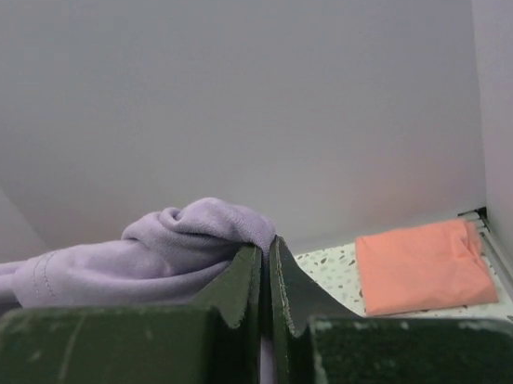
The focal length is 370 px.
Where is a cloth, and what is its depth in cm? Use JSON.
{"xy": [426, 267], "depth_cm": 73.9}
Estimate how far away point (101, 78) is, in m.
0.77
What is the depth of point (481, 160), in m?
0.80
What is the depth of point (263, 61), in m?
0.73
